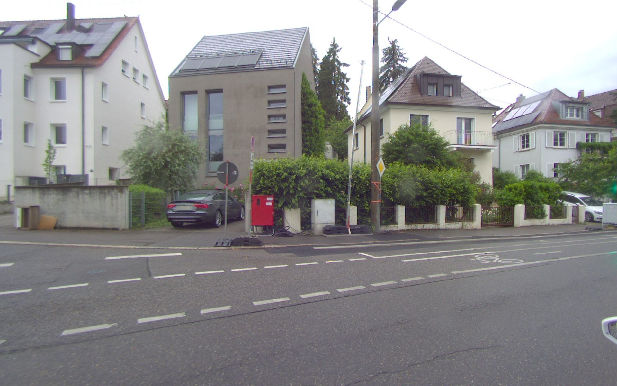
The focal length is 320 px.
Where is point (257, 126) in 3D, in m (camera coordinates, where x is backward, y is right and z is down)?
(-18.32, -3.10, -3.81)

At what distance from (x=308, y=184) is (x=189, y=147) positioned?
677 cm

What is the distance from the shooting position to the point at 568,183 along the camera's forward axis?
84.1 feet

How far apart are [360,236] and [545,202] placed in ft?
46.5

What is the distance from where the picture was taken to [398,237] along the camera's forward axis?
1063cm

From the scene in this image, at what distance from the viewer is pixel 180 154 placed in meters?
14.3

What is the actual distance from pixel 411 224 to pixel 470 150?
47.8ft

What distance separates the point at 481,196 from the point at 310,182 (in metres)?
18.5

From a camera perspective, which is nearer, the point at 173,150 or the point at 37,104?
the point at 173,150

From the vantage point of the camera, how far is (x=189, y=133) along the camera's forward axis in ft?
51.7

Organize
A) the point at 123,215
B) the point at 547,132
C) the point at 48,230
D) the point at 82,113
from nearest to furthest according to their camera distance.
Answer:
the point at 48,230, the point at 123,215, the point at 82,113, the point at 547,132

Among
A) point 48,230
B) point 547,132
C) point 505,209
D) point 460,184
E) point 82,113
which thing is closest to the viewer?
point 48,230

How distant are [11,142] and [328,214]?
22.0m

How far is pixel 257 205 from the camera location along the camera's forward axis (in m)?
10.4

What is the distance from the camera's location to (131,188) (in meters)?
12.2

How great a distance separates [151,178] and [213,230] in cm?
602

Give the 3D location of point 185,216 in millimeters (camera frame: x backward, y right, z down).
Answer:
(-11393, -4528, 730)

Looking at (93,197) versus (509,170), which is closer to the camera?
(93,197)

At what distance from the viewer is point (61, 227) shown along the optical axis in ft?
36.4

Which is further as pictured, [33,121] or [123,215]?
[33,121]

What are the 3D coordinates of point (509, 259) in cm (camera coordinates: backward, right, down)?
(-760, 478, 147)

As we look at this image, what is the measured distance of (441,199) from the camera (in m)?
15.0

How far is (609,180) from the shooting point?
22.1 metres
